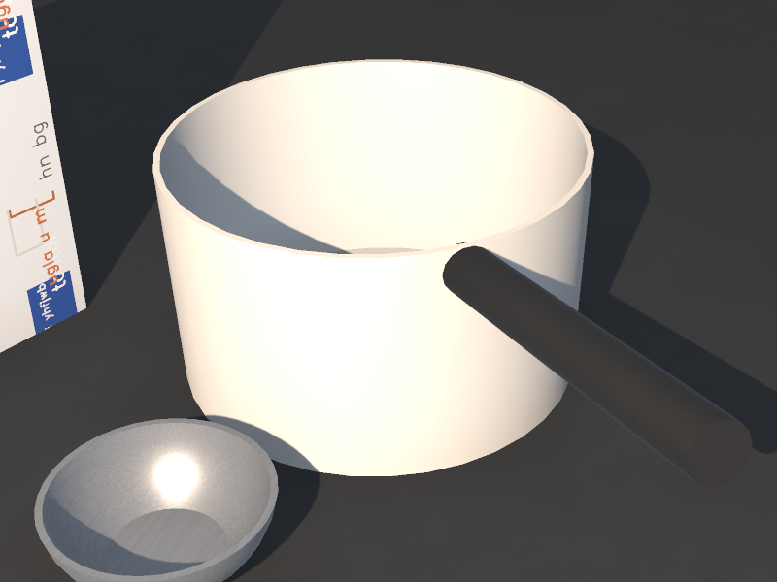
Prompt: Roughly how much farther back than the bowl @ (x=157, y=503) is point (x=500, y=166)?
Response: ~0.124 metres

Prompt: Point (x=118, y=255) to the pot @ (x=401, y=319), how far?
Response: ~0.267 metres

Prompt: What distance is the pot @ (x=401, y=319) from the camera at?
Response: ~0.518 metres

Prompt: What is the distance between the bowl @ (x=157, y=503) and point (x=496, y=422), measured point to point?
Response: ~0.152 metres

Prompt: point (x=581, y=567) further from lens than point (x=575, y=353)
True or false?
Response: True

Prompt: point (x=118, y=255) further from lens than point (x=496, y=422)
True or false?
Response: True

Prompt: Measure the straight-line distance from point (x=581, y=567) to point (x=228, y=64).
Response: ~0.564 metres

